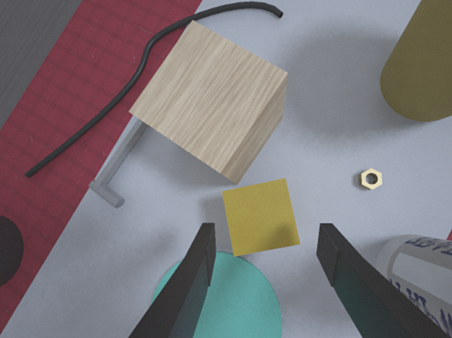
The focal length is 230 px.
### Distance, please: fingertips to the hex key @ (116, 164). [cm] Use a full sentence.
The gap between the jaw tips and the hex key @ (116, 164) is about 14.0 centimeters.

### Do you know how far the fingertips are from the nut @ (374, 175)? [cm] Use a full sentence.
The gap from the gripper tips to the nut @ (374, 175) is around 10.2 centimeters.

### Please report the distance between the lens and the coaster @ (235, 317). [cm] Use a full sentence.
In this image, the depth of the coaster @ (235, 317) is roughly 15.9 centimeters.

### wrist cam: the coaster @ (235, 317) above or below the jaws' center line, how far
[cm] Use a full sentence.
The TCP, moving up or down in the tool frame to center on the coaster @ (235, 317), needs to go 8.2 centimeters down.

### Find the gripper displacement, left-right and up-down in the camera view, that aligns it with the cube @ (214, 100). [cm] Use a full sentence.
The horizontal and vertical correction to target the cube @ (214, 100) is 2.6 centimeters left and 6.0 centimeters up.

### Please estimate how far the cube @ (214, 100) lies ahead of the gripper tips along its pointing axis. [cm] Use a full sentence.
Projected onto the approach axis, the distance from the fingertips to the cube @ (214, 100) comes to 3.4 centimeters.

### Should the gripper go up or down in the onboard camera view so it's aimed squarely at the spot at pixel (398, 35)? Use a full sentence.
In the wrist camera frame, the gripper points at the spot at pixel (398, 35) by going up.

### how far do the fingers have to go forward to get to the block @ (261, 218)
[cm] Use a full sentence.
The approach depth from the fingertips to the block @ (261, 218) is about 2.6 centimeters.

